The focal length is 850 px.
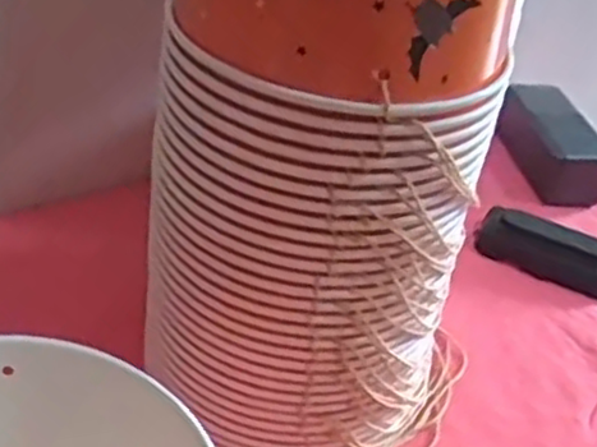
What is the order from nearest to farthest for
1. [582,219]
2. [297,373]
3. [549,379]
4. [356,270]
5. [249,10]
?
[249,10] < [356,270] < [297,373] < [549,379] < [582,219]

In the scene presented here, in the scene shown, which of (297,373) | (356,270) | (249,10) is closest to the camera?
(249,10)

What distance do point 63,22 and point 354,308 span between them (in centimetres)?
45.3

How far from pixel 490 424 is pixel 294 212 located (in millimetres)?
226

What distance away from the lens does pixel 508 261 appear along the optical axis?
646mm

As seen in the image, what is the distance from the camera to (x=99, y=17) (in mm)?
710

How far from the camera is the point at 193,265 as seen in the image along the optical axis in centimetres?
41.6

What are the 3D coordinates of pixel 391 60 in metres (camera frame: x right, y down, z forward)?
(0.036, -0.063, 0.329)

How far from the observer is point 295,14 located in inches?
12.59

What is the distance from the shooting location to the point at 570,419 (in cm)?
53.0

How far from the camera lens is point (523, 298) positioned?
62.1 centimetres

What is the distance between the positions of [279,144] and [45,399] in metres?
0.14

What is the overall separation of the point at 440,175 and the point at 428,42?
62mm

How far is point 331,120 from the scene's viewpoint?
338 mm

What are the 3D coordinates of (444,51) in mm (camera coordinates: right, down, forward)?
(57, -67, 335)

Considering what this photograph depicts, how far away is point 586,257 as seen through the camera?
0.64m

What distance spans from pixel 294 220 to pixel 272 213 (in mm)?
10

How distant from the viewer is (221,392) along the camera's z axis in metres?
0.45

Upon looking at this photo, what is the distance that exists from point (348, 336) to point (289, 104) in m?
0.13

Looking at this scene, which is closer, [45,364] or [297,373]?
[45,364]

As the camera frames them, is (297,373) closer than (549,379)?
Yes

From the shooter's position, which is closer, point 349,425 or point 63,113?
point 349,425

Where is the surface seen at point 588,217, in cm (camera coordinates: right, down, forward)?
(24.5, -0.5, 72.9)
